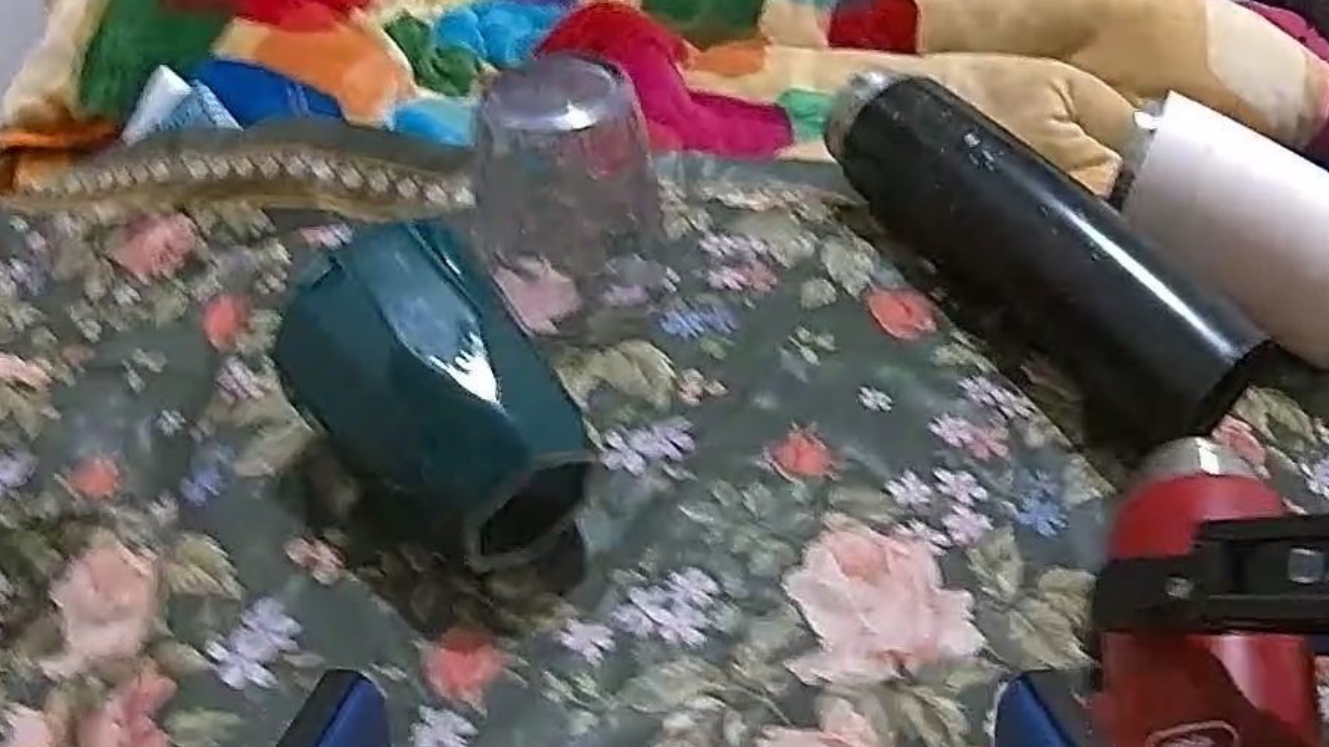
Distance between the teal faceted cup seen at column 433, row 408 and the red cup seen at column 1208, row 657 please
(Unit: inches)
7.6
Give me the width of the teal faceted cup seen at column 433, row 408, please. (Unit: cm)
6.2
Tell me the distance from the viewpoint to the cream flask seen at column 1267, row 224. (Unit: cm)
31.1
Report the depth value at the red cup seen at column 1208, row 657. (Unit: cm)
17.3
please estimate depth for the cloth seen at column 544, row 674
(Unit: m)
0.229
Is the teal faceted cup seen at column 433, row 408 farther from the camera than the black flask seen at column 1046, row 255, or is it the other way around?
black flask
